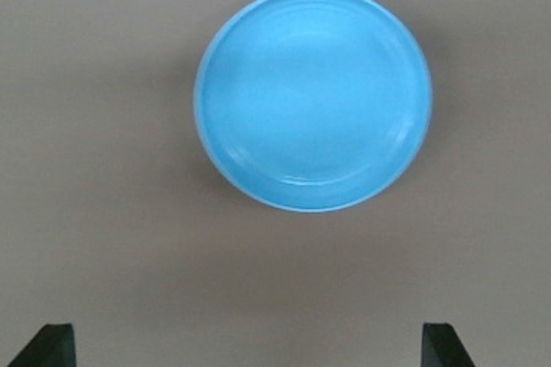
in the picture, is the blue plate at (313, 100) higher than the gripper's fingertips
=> yes
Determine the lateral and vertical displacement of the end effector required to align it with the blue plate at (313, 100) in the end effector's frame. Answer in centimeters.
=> right by 3.3 cm; up by 4.3 cm
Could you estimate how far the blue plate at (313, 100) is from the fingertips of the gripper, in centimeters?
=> about 36.0 cm
